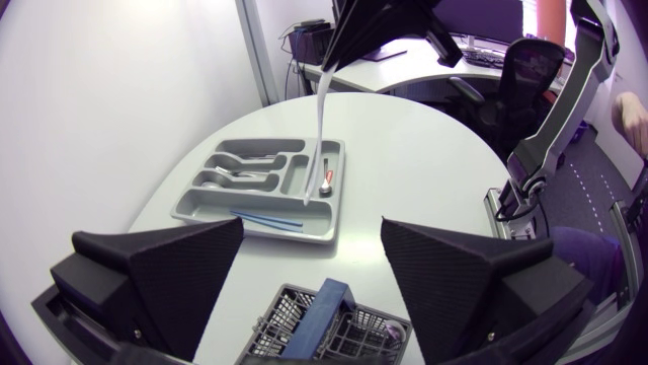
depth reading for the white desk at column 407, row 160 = 521 mm
